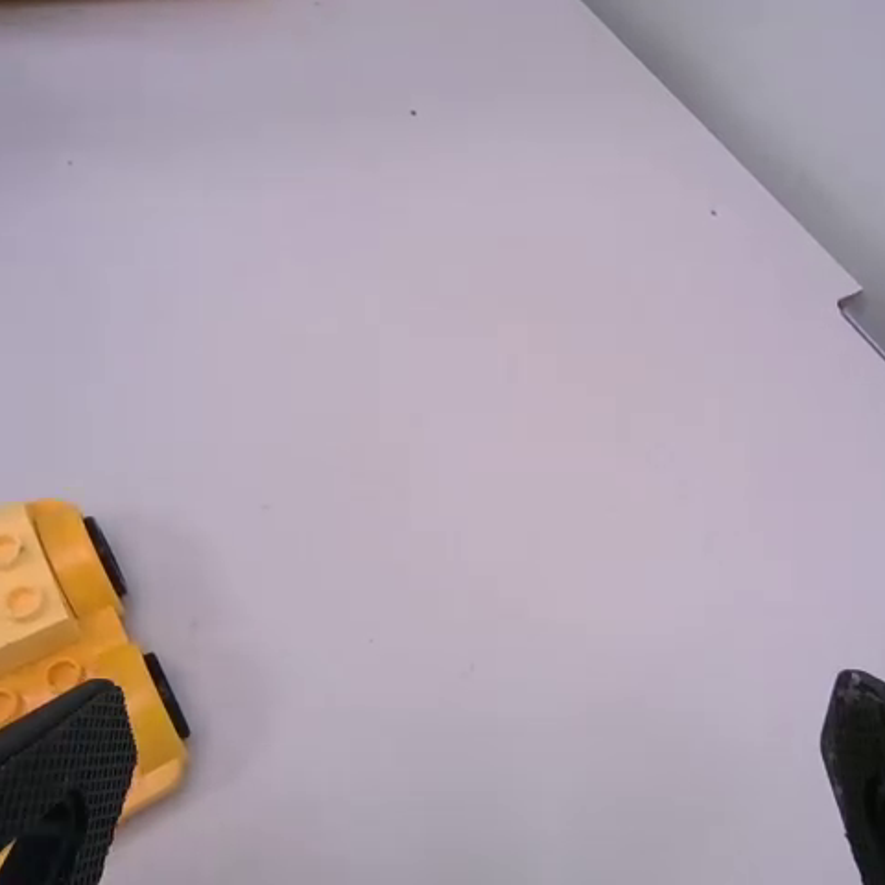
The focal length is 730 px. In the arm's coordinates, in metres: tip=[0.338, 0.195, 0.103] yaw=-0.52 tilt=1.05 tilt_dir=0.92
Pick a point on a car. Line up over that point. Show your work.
Car: pixel (17, 637)
Spot straight below the gripper: (366, 827)
Error right in the picture ≈ -0.095 m
Error up in the picture ≈ 0.037 m
Picture right, in the arm's axes = (cos(yaw), sin(yaw)) = (cos(-0.52), sin(-0.52)) = (0.868, -0.497)
Picture up, in the arm's axes = (-sin(yaw), cos(yaw)) = (0.497, 0.868)
Move = error right × picture right + error up × picture up = -0.095 × (0.868, -0.497) + 0.037 × (0.497, 0.868) = (-0.064, 0.079) m
Goal = tip + move = (0.338, 0.195) + (-0.064, 0.079) = (0.274, 0.274) m
Distance to move = √((-0.064)² + 0.079²) = 0.102 m
Lined up before the move (within 0.02 m)? 0.102 ≥ 0.02, so no
